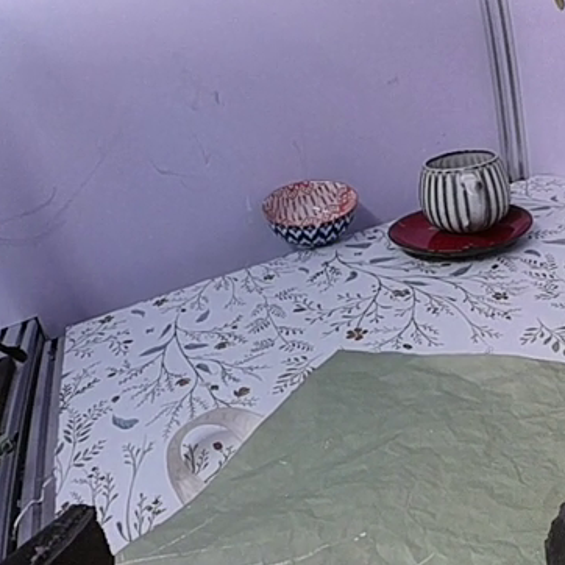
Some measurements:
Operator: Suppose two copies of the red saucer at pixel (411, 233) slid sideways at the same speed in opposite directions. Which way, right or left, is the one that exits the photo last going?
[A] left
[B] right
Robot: [A]
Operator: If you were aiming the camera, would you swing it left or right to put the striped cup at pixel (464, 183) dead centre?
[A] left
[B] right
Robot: [B]
